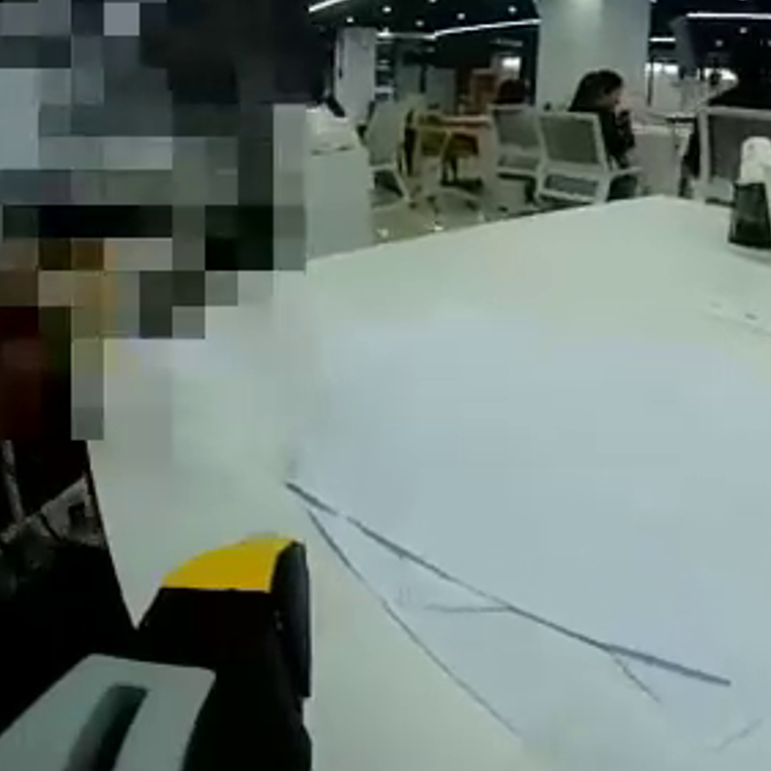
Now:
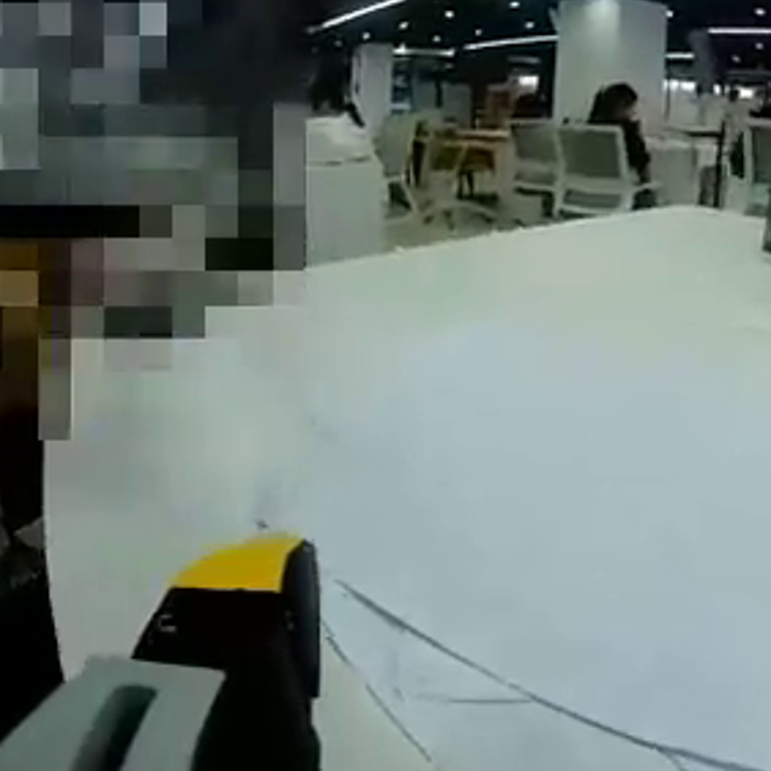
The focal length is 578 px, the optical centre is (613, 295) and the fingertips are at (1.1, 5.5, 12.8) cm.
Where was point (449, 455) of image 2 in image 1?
[442, 425]
